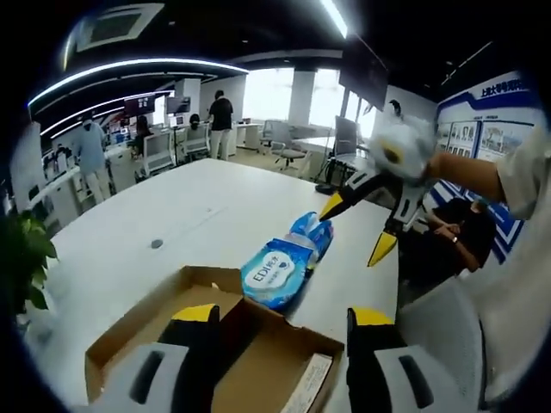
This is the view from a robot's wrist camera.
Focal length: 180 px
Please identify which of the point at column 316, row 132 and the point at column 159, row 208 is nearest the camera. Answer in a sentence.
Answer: The point at column 159, row 208 is nearer the lens.
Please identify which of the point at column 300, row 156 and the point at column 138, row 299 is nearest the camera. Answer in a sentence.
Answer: The point at column 138, row 299 is nearer the lens.
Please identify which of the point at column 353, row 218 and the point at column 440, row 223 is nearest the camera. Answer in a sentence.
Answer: The point at column 353, row 218 is nearer the lens.
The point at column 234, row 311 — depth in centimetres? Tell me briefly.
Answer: 21.8 cm or so.
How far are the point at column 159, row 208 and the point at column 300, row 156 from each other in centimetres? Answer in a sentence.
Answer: The distance is about 250.9 cm.
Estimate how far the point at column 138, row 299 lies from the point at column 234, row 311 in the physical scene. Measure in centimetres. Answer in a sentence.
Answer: The distance is about 24.4 cm.
